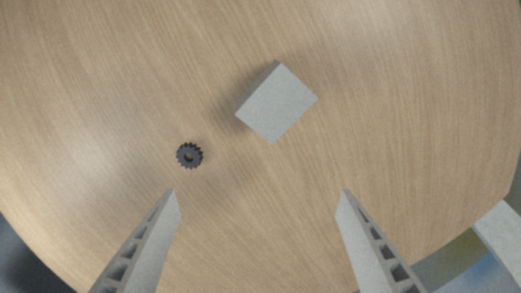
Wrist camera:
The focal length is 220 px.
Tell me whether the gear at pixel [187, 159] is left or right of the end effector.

left

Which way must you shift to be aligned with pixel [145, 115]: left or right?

left

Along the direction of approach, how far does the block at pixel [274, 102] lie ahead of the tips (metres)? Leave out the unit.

0.039

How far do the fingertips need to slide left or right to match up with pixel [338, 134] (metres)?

right by 0.067

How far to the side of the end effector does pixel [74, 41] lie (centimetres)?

left by 17.0

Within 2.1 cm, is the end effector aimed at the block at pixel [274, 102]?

Nope

